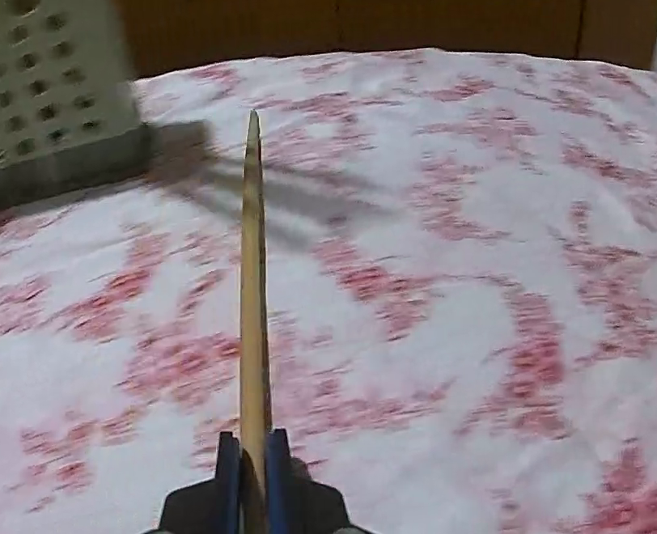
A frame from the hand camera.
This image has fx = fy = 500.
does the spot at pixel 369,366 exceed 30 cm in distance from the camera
Nope.
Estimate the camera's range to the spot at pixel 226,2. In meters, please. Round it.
About 1.17 m.
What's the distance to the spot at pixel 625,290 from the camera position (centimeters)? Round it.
About 17 cm.
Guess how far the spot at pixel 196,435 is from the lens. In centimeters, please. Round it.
About 13 cm.
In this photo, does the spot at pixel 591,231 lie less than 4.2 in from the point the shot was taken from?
Nope.
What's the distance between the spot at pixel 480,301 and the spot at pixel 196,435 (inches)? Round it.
About 4 in.
